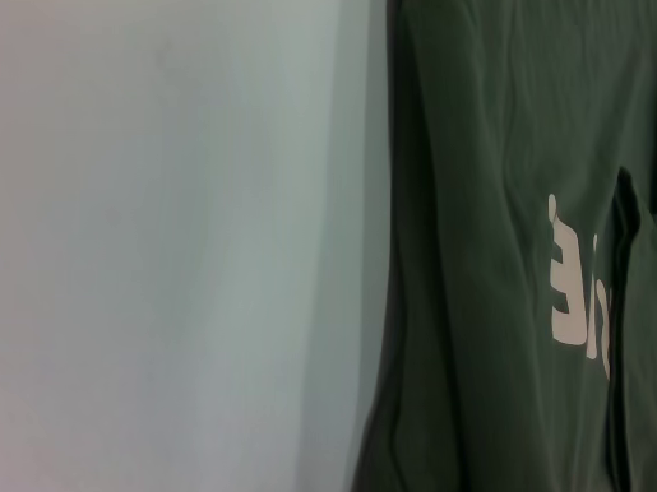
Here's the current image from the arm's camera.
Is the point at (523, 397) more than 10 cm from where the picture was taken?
yes

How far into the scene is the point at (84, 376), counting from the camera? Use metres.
approximately 0.114 m

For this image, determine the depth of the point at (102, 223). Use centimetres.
approximately 11.9 cm

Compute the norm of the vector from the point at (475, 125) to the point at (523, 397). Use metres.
approximately 0.067 m

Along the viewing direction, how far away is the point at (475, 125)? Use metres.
approximately 0.196 m

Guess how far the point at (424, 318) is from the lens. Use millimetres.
approximately 192 mm

